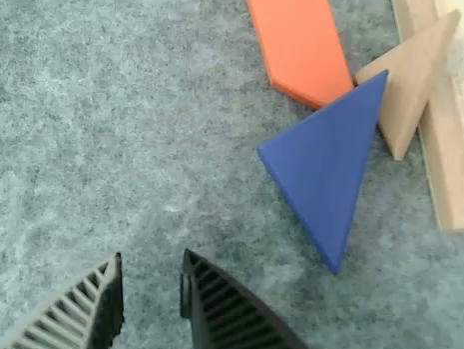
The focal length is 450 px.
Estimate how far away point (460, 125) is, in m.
0.149
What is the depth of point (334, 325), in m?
0.145
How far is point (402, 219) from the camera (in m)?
0.151
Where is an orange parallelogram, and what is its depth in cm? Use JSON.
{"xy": [296, 28], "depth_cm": 15.6}
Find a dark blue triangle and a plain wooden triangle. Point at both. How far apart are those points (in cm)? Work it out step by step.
Dark blue triangle: pixel (330, 163), depth ≈ 14.3 cm
Plain wooden triangle: pixel (410, 89), depth ≈ 14.6 cm
Gap across the image ≈ 3.6 cm
Depth gap = 14.6 - 14.3 = 0.3 cm
Straight-line distance = √(gap across the image² + depth gap²) = √(3.6² + 0.3²) = 3.6 cm
